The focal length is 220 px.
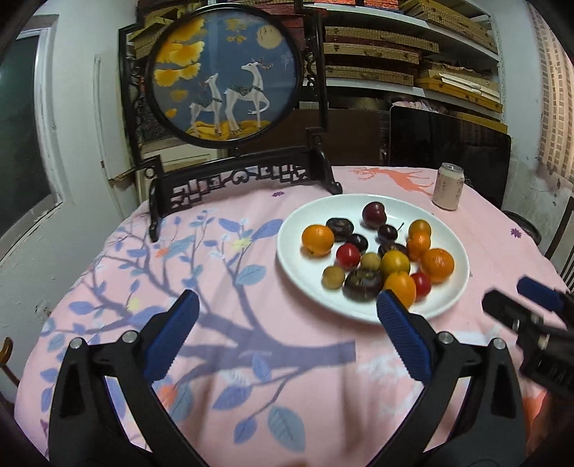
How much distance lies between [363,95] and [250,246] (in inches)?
46.01

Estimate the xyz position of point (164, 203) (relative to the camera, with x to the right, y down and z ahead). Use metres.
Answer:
(-0.249, -0.050, 0.397)

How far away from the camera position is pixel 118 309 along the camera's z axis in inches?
8.39

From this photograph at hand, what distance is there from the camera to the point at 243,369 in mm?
162

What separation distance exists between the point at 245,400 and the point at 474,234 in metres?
0.43

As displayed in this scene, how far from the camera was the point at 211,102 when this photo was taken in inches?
13.42

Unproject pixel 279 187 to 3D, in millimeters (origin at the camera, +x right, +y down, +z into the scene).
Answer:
(-18, -91, 494)

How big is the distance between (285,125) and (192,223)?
35.00 inches

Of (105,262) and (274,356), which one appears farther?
(105,262)

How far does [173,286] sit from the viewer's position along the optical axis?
0.824 ft

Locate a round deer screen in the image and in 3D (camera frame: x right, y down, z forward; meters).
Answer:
[226, 72], at (-0.112, -0.285, 0.322)

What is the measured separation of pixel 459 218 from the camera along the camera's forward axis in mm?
350

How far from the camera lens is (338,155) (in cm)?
111.7

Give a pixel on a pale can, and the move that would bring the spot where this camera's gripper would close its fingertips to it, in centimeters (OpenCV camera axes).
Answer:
(448, 187), offset (33.2, -11.7, 22.8)

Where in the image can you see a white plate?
(373,309)

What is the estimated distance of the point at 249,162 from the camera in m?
0.43

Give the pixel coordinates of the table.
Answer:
[251, 323]

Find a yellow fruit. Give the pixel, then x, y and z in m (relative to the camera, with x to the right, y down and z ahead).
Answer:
[395, 263], at (0.114, 0.038, 0.211)

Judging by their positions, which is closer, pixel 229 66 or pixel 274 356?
pixel 274 356

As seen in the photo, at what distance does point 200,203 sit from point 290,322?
0.33 m

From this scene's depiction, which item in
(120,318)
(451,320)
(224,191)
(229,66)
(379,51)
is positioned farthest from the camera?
(379,51)

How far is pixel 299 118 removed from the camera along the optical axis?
1.05 meters
